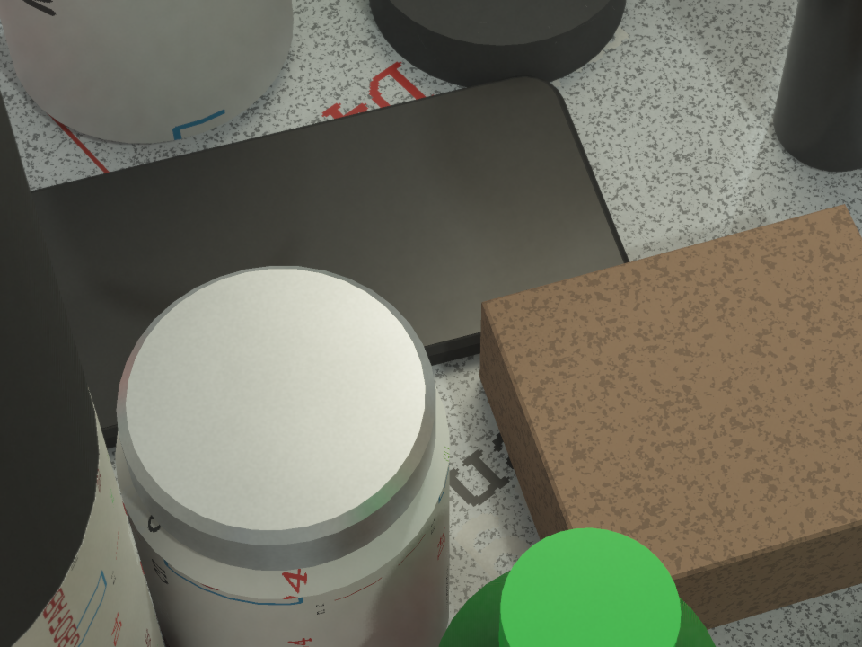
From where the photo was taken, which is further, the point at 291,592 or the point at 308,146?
the point at 308,146

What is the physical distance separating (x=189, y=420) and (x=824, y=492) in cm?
14.6

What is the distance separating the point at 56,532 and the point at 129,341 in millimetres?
205

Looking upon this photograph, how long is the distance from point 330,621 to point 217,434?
45 mm

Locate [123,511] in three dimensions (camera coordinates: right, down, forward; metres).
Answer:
(-0.052, 0.032, 0.362)

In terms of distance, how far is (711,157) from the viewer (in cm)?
55.0

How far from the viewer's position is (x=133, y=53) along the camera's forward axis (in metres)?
0.514

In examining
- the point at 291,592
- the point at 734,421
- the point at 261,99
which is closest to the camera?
the point at 291,592

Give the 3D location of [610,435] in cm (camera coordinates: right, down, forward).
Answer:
(3.9, 2.5, 46.7)

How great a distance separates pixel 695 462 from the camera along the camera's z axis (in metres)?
0.463

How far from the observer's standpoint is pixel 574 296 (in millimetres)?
485

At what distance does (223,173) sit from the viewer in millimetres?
538

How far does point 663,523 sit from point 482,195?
11.5cm

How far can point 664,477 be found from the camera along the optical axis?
1.513 feet

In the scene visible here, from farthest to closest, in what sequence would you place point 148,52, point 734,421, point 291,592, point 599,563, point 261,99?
point 261,99 > point 148,52 > point 734,421 > point 291,592 > point 599,563

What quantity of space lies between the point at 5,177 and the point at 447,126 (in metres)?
0.290

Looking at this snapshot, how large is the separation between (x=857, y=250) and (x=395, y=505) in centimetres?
15.3

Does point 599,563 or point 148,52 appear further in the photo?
point 148,52

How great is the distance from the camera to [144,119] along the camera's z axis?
53.7 cm

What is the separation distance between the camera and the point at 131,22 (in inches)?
19.86

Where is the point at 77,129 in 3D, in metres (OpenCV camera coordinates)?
(-0.091, -0.050, 0.547)

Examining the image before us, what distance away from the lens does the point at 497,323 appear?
482 millimetres
